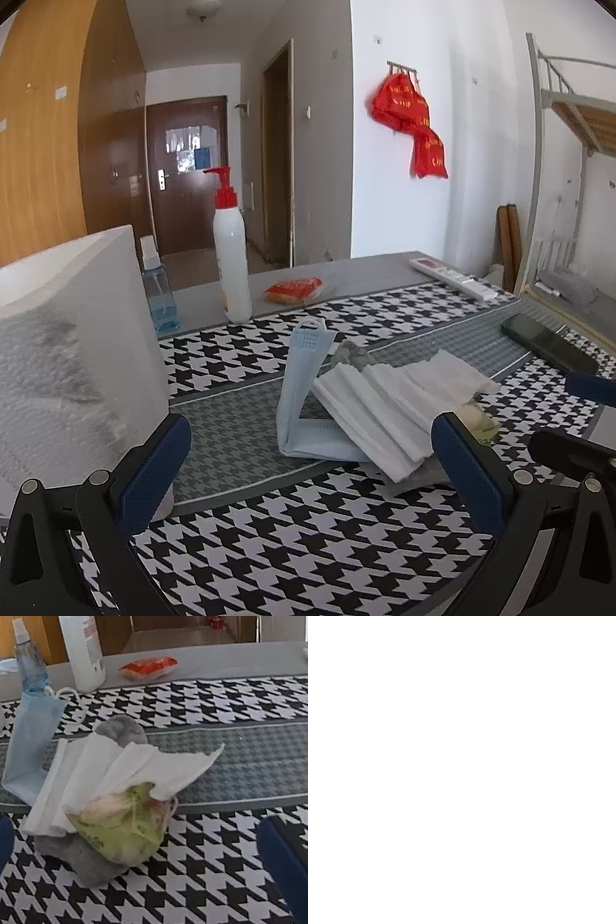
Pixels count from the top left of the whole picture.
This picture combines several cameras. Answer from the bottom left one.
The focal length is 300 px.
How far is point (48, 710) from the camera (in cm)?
24.9
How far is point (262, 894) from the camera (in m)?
0.148
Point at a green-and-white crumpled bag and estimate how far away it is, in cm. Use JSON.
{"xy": [123, 829], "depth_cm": 15.9}
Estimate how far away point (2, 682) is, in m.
0.571
